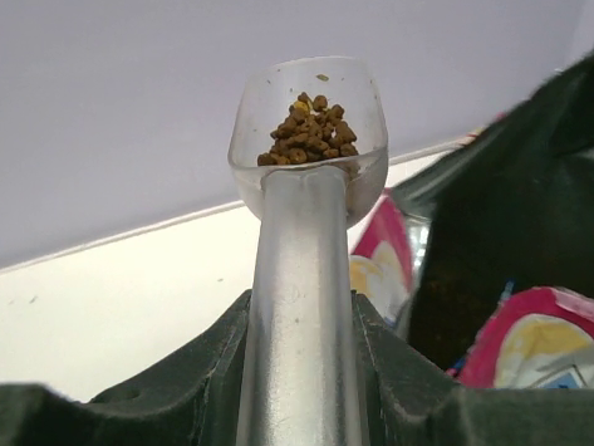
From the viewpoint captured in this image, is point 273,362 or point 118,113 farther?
point 118,113

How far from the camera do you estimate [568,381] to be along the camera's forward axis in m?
0.229

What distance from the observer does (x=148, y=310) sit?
0.598 meters

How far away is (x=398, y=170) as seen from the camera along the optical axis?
79.4 centimetres

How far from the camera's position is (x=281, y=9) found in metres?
0.613

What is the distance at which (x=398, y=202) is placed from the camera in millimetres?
271

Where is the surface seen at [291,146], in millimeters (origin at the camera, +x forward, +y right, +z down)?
(174, -1, -27)

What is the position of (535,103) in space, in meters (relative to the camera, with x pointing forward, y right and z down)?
(0.276, 0.137, -0.069)

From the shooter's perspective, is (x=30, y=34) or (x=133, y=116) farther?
(x=133, y=116)

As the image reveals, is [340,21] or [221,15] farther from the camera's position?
[340,21]

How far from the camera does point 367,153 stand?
16.7 cm

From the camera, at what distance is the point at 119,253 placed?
26.83 inches

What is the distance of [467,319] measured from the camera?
0.229 m

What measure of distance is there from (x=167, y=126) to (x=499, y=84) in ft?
1.809

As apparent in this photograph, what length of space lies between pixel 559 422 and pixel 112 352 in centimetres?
58.5

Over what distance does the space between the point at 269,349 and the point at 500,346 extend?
14.9 centimetres

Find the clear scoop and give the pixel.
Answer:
[303,277]
